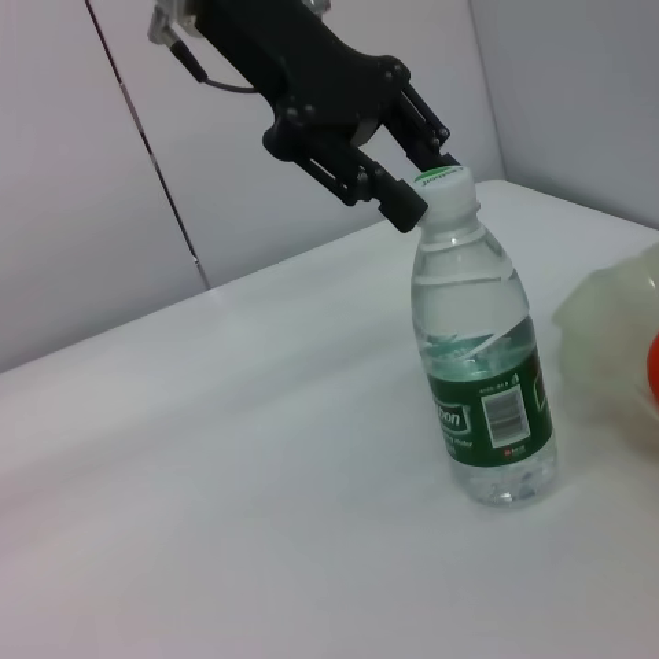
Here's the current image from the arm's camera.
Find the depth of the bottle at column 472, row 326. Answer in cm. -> 40.0
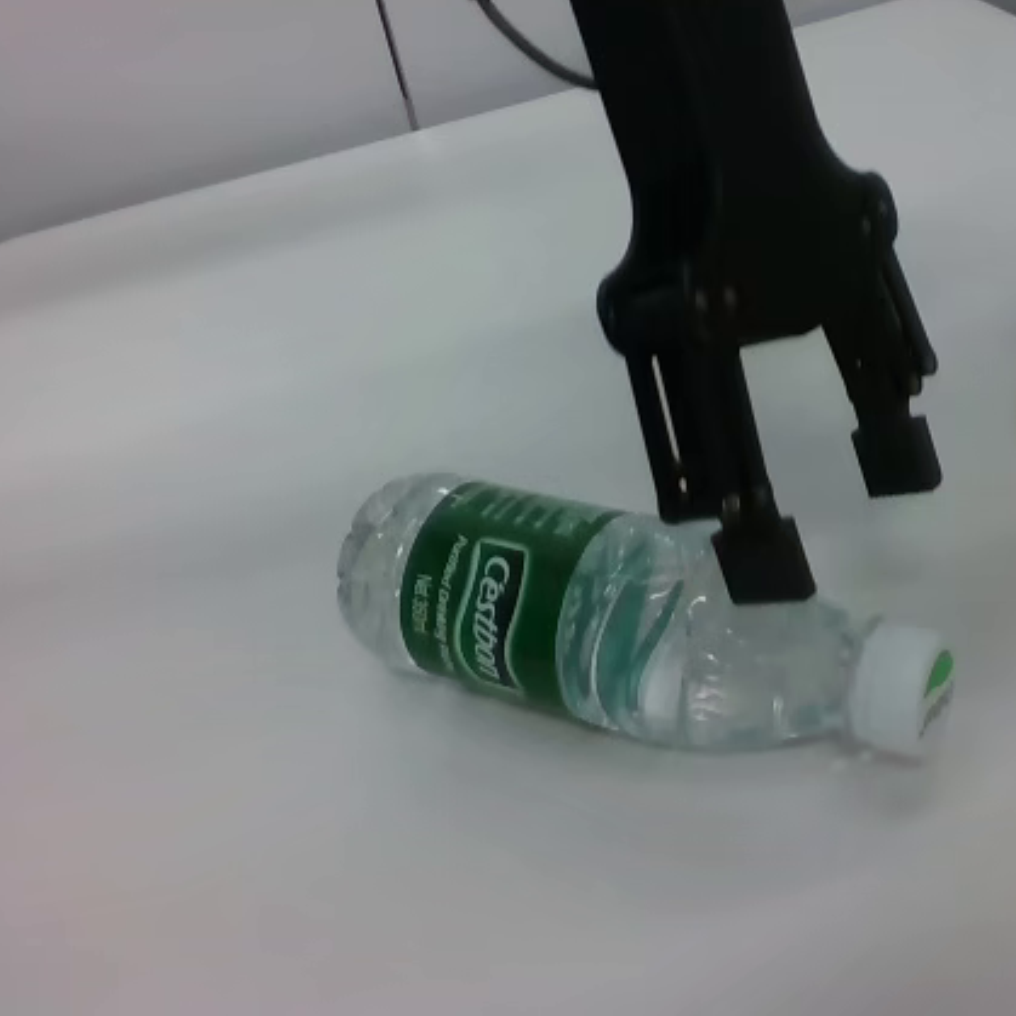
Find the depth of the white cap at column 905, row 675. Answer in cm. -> 36.7
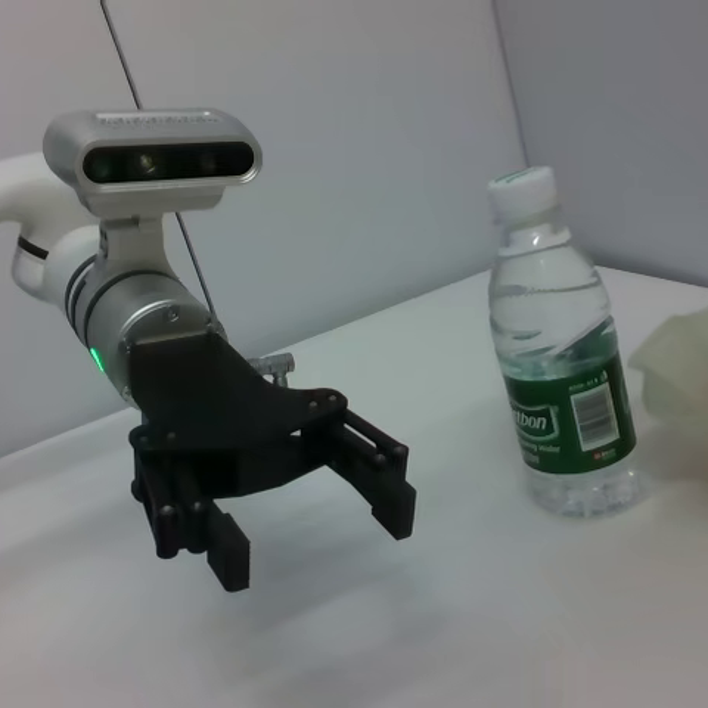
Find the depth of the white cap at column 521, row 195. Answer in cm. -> 42.4
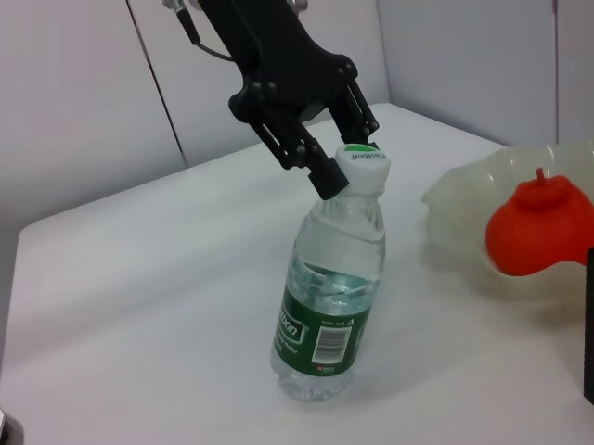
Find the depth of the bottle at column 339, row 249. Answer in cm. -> 34.5
